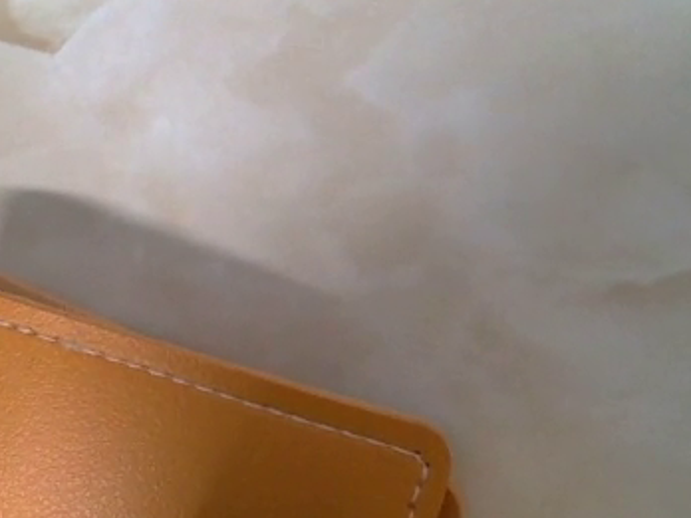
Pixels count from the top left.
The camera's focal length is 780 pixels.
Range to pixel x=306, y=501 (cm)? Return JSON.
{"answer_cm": 9.0}
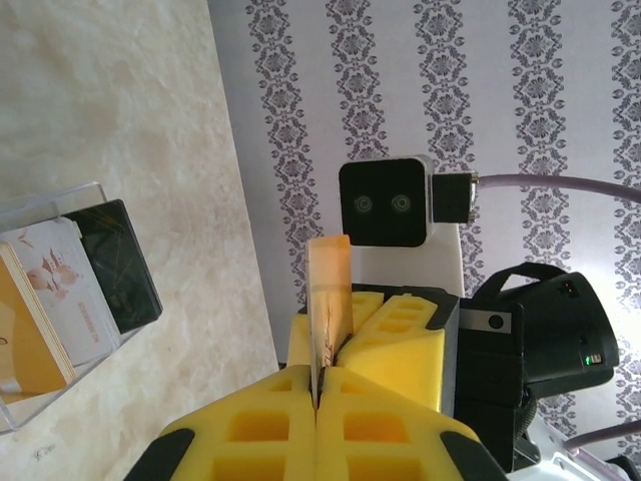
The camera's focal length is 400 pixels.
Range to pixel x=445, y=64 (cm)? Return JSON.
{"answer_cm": 61.7}
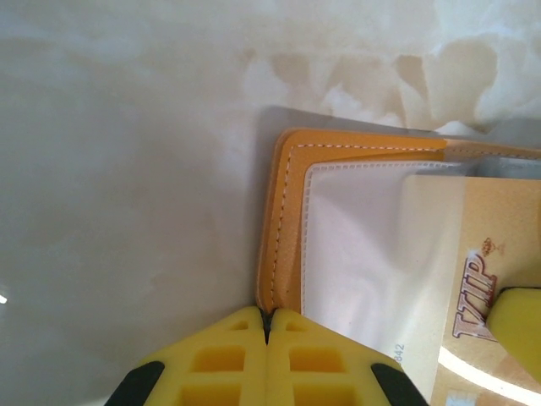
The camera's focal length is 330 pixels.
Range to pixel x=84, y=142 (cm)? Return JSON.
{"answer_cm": 6.6}
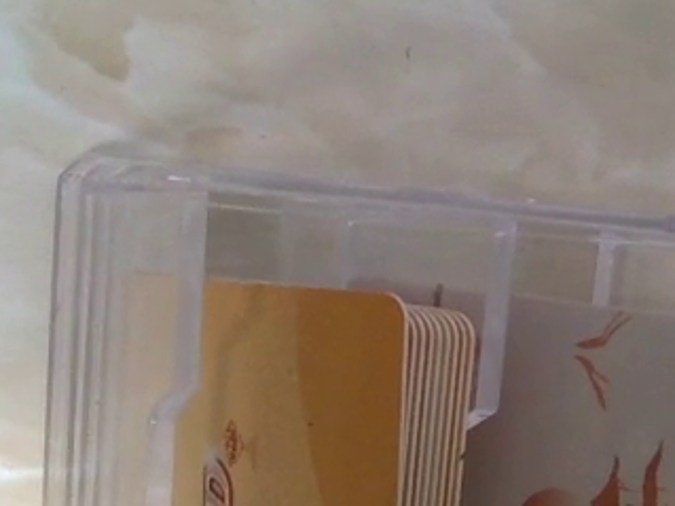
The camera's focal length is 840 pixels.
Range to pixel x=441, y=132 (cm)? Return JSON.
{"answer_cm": 14.1}
